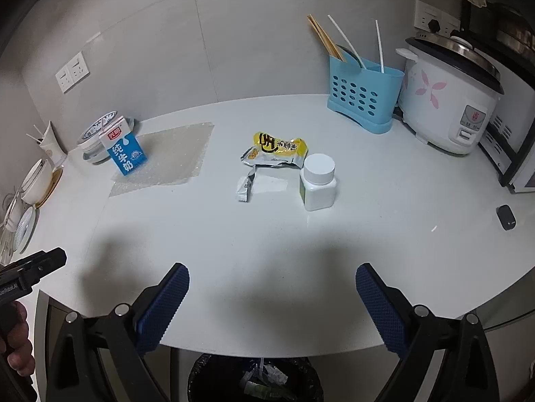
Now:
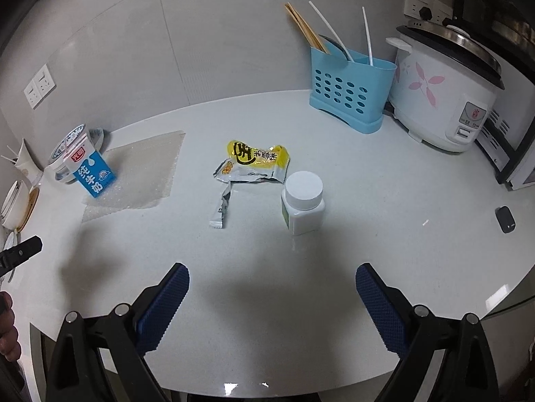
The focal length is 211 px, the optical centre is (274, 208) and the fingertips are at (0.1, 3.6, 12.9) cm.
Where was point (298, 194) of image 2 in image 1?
[314, 170]
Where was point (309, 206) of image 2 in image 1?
[323, 181]
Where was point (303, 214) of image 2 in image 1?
[318, 188]
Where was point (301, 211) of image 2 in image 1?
[317, 185]
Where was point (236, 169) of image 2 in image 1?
[261, 155]
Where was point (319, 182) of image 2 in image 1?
[332, 162]
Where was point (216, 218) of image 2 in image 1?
[242, 192]
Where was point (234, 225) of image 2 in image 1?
[257, 201]
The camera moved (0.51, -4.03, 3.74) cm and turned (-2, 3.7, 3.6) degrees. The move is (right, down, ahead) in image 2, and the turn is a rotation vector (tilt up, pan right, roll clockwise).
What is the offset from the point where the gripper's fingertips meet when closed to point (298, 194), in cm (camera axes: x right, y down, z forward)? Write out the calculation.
In image 1: (314, 170)
Lens distortion: small
With the camera's turn undone = (314, 170) rotated by (2, -3.7, -3.6) degrees = (298, 161)
Disparity in y = 161 - 194 = -33 px
Pixels from centre = 161 - 208 = -47 px
Depth = (focal length * move down - pixels from centre * move ahead) / disparity = (211 * (-4.03) - (-47) * 3.74) / (-33) = (-850.33 - (-175.78)) / (-33) = -674.55 / (-33) = 20.4 cm
Right of the camera = (x - centre x) * depth / focal length = (298 - 274) * 20.4 / 211 = 2.3 cm
Down from the camera = (y - centre y) * depth / focal length = (194 - 208) * 20.4 / 211 = -1.4 cm
From the fingertips = (right, down, depth) - fingertips = (2.3, -1.4, 20.4) - (0.1, 3.6, 12.9) = (2.2, -5.0, 7.5) cm
Between the fingers? no
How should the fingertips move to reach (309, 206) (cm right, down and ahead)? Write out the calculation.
In image 1: (323, 181)
Lens distortion: small
With the camera's turn undone = (323, 181) rotated by (2, -3.7, -3.6) degrees = (307, 171)
Disparity in y = 171 - 206 = -35 px
Pixels from centre = 171 - 208 = -37 px
Depth = (focal length * move down - pixels from centre * move ahead) / disparity = (211 * (-4.03) - (-37) * 3.74) / (-35) = (-850.33 - (-138.38)) / (-35) = -711.95 / (-35) = 20.3 cm
Right of the camera = (x - centre x) * depth / focal length = (309 - 274) * 20.3 / 211 = 3.4 cm
Down from the camera = (y - centre y) * depth / focal length = (206 - 208) * 20.3 / 211 = -0.2 cm
From the fingertips = (right, down, depth) - fingertips = (3.4, -0.2, 20.3) - (0.1, 3.6, 12.9) = (3.3, -3.8, 7.4) cm
Between the fingers? no
